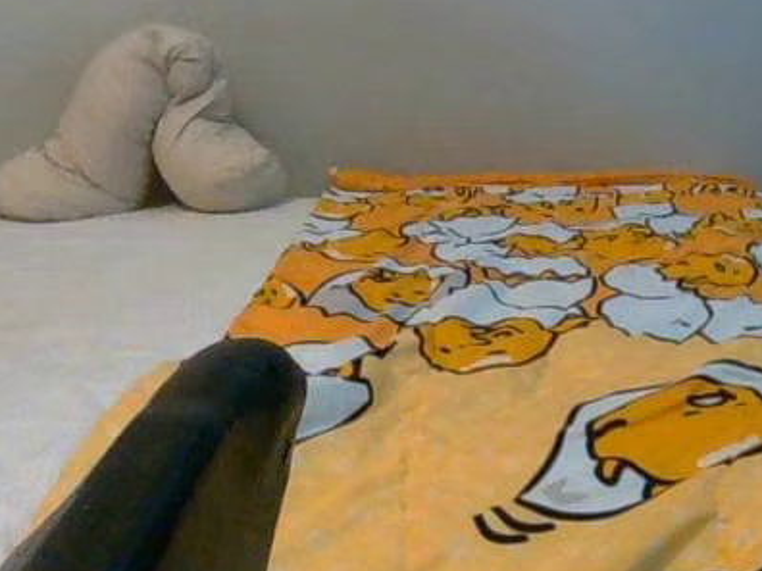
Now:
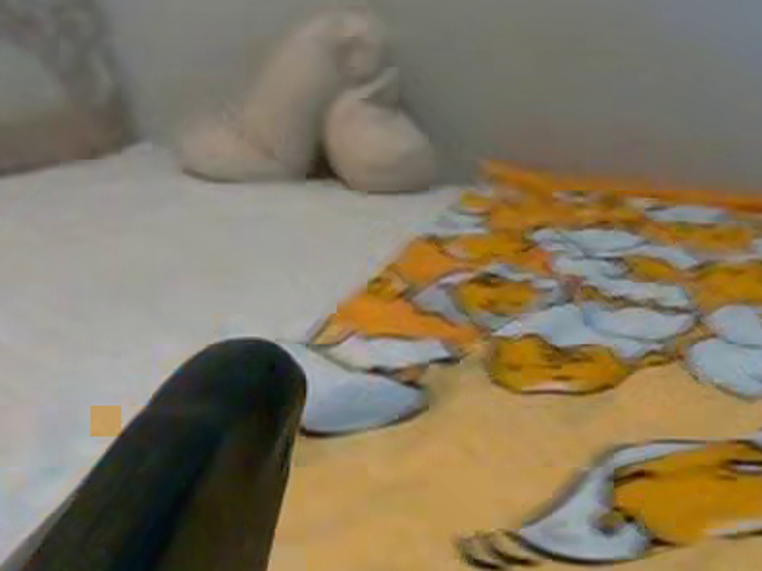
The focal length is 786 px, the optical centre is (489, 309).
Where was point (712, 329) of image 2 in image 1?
[616, 288]
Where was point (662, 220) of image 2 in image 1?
[525, 201]
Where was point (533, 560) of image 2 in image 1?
[549, 523]
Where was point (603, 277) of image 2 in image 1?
[493, 258]
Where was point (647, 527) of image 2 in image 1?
[643, 470]
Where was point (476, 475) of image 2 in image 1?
[453, 458]
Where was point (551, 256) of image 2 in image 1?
[434, 246]
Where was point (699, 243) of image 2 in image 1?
[566, 217]
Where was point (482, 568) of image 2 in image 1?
[502, 541]
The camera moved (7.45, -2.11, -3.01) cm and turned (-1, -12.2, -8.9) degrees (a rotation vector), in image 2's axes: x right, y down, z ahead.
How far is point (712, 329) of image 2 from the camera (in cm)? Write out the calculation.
In image 1: (616, 288)
Lens distortion: small
Corrected for the turn = (616, 288) rotated by (1, 12.2, 8.9) degrees = (799, 307)
Shift in x = 799 - 712 = 87 px
Pixels from centre = 799 - 489 = 310 px
Depth = (focal length × move right - pixels from centre × move ahead) / shift = (786 × 7.45 - 310 × (-3.01)) / 87 = (5855.7 - (-933.1)) / 87 = 6788.8 / 87 = 78.0 cm
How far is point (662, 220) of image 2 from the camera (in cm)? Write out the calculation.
In image 1: (525, 201)
Lens distortion: small
Corrected for the turn = (525, 201) rotated by (1, 12.2, 8.9) degrees = (715, 203)
Shift in x = 715 - 662 = 53 px
Pixels from centre = 715 - 489 = 226 px
Depth = (focal length × move right - pixels from centre × move ahead) / shift = (786 × 7.45 - 226 × (-3.01)) / 53 = (5855.7 - (-680.26)) / 53 = 6535.96 / 53 = 123.3 cm
